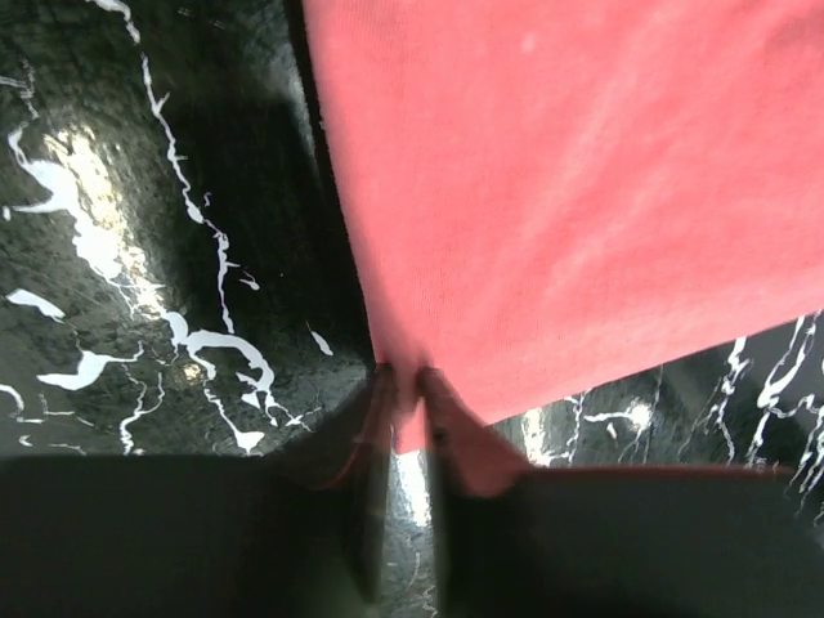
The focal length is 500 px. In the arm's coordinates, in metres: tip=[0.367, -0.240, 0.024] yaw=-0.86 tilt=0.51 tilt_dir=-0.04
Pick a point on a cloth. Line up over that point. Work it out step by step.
Cloth: at (582, 183)
Spot straight below the gripper: (407, 378)
Offset right in the image ≈ 0.050 m
Offset up in the image ≈ 0.055 m
Image right, in the arm's axes = (cos(yaw), sin(yaw)) = (cos(-0.86), sin(-0.86)) = (0.652, -0.758)
Image up, in the arm's axes = (-sin(yaw), cos(yaw)) = (0.758, 0.652)
Move = offset right × image right + offset up × image up = 0.050 × (0.652, -0.758) + 0.055 × (0.758, 0.652) = (0.074, -0.002) m
Target = tip + move = (0.367, -0.240) + (0.074, -0.002) = (0.441, -0.242) m
Length of the move = √(0.074² + (-0.002)²) = 0.074 m
Lined up before moving (within 0.02 m)? 0.074 ≥ 0.02, so no
